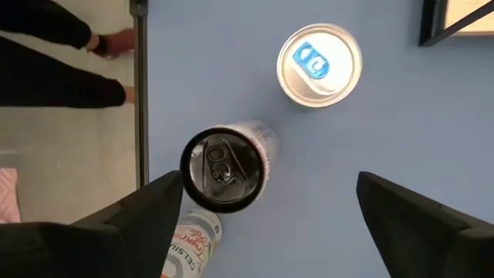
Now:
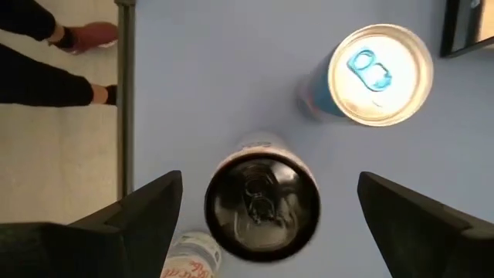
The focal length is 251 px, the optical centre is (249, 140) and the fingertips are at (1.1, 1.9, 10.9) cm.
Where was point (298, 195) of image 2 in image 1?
[249, 158]
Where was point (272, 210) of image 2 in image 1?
[229, 171]
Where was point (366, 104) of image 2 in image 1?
[310, 89]
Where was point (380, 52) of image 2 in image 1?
[318, 45]
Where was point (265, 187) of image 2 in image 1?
[224, 154]
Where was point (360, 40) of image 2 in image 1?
[304, 38]
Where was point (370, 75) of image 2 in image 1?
[311, 65]
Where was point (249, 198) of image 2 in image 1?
[212, 163]
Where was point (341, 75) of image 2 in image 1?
[289, 67]
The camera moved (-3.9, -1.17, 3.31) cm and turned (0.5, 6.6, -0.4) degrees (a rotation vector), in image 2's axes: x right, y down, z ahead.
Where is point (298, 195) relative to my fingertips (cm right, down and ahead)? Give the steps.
Match in image 1: (249, 158)
Lens distortion: small
With the camera's turn undone = (249, 158) rotated by (-0.5, -6.6, 0.4) degrees = (220, 160)
Parallax in x = 220 - 298 = -78 px
Pixels from centre = 220 - 249 = -29 px
Depth = (focal length * move right - pixels from centre * move ahead) / parallax = (251 * (-3.9) - (-29) * 3.31) / (-78) = (-978.9 - (-95.99)) / (-78) = -882.91 / (-78) = 11.3 cm
Right of the camera = (x - centre x) * depth / focal length = (298 - 249) * 11.3 / 251 = 2.2 cm
Down from the camera = (y - centre y) * depth / focal length = (195 - 140) * 11.3 / 251 = 2.5 cm
From the fingertips = (right, down, depth) - fingertips = (2.2, 2.5, 11.3) - (1.1, 1.9, 10.9) = (1.1, 0.6, 0.4) cm
Would the fingertips close on that exact spot? yes
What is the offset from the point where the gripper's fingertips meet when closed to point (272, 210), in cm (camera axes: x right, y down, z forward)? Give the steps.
Match in image 1: (229, 171)
Lens distortion: small
With the camera's turn undone = (229, 171) rotated by (-0.5, -6.6, 0.4) degrees = (199, 174)
Parallax in x = 199 - 272 = -73 px
Pixels from centre = 199 - 249 = -50 px
Depth = (focal length * move right - pixels from centre * move ahead) / parallax = (251 * (-3.9) - (-50) * 3.31) / (-73) = (-978.9 - (-165.5)) / (-73) = -813.4 / (-73) = 11.1 cm
Right of the camera = (x - centre x) * depth / focal length = (272 - 249) * 11.1 / 251 = 1.0 cm
Down from the camera = (y - centre y) * depth / focal length = (210 - 140) * 11.1 / 251 = 3.1 cm
From the fingertips = (right, down, depth) - fingertips = (1.0, 3.1, 11.1) - (1.1, 1.9, 10.9) = (-0.1, 1.2, 0.2) cm
Would the fingertips close on that exact spot? maybe
